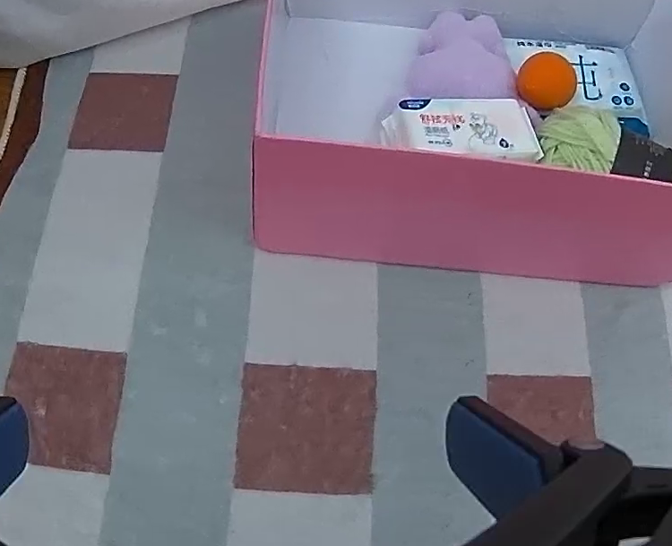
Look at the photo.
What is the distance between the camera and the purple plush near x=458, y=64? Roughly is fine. Approx. 42 centimeters
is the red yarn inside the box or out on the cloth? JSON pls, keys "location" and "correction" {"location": "inside the box", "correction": "the yarn is light green, not red"}
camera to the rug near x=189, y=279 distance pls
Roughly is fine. Approx. 37 centimeters
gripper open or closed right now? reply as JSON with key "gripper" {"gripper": "open"}
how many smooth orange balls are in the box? There is one smooth orange ball in the box.
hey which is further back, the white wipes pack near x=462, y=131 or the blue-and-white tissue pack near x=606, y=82 The blue-and-white tissue pack
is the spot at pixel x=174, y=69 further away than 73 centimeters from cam No
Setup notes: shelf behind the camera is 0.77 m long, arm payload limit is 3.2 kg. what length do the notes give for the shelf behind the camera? The notes give the shelf length as 0.77 m.
